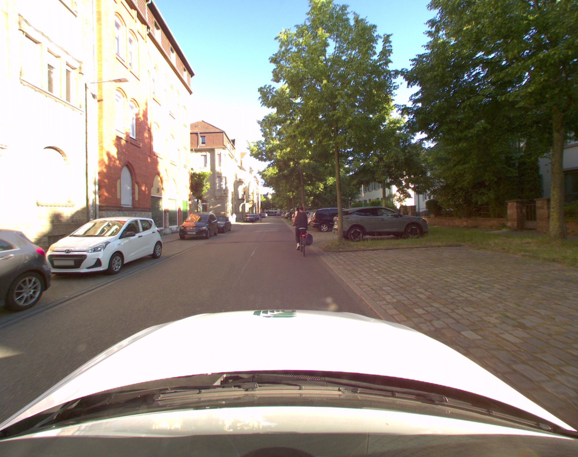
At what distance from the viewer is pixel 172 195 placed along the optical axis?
19.9 meters

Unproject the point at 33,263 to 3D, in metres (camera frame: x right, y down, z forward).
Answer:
(-4.52, 0.61, 4.34)

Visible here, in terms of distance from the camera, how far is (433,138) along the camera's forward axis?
9.20 meters

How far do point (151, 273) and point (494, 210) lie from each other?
57.4 feet

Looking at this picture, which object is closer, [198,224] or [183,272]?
[183,272]

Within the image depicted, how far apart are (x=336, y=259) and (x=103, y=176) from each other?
1082 centimetres

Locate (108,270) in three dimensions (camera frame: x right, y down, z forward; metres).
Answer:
(-4.73, 1.08, 6.57)

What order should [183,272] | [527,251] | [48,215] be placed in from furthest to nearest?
[48,215], [527,251], [183,272]

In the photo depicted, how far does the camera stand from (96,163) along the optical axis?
35.8 ft

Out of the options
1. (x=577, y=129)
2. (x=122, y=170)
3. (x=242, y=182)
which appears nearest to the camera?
(x=577, y=129)

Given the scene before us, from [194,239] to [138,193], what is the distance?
4132 millimetres

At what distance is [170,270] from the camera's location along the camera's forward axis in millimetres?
7097

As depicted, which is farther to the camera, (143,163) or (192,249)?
(143,163)

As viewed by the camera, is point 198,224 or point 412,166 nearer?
point 198,224

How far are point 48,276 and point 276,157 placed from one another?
57.5ft

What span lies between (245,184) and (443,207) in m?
47.7

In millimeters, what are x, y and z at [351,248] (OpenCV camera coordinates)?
(2267, 696, 9935)

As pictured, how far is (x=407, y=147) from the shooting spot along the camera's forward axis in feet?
63.6

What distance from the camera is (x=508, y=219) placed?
567 inches

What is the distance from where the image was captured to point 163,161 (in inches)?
710

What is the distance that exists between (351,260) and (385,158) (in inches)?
559

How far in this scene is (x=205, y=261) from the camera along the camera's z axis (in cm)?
837

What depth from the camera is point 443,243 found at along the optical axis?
33.1ft
